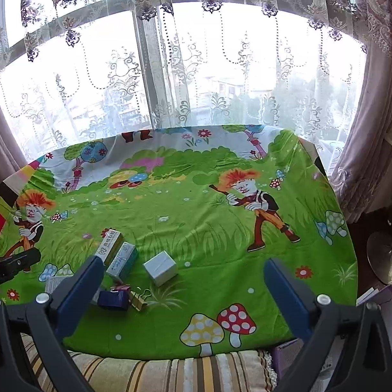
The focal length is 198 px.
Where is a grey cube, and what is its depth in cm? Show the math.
Pixel: (160, 268)
Edges: (149, 276), (173, 260)
Size in the image = sqrt((173 - 149)^2 + (276 - 260)^2) = 29 px
Actual size: about 4.5 cm
Distance = focal length * actual size / size in the image = 198 * 4.5 / 29 = 30.7 cm
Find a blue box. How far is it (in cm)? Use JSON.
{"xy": [114, 299], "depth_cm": 27.2}
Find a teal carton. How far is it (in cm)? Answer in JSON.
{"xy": [123, 262], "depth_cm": 31.8}
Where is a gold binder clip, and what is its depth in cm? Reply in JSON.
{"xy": [138, 299], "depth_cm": 28.0}
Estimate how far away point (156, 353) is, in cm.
22.6
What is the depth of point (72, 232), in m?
0.42
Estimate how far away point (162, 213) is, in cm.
43.9
